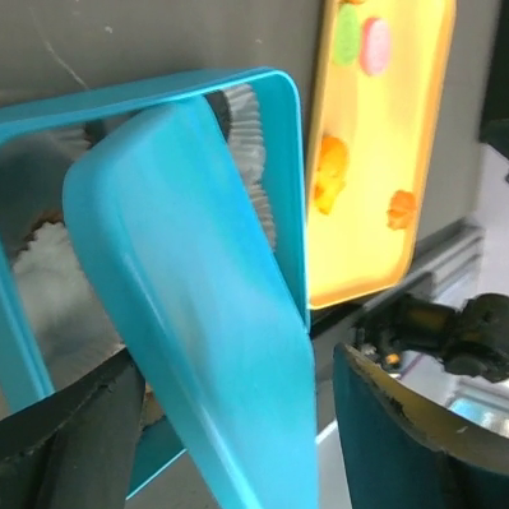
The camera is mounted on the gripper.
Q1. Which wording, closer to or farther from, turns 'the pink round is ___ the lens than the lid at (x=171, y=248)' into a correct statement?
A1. farther from

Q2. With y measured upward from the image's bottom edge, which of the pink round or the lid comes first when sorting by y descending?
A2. the pink round

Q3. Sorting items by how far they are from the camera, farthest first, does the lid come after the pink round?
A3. yes

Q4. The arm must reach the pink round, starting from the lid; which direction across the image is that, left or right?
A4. right

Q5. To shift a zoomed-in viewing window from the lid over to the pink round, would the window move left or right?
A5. right

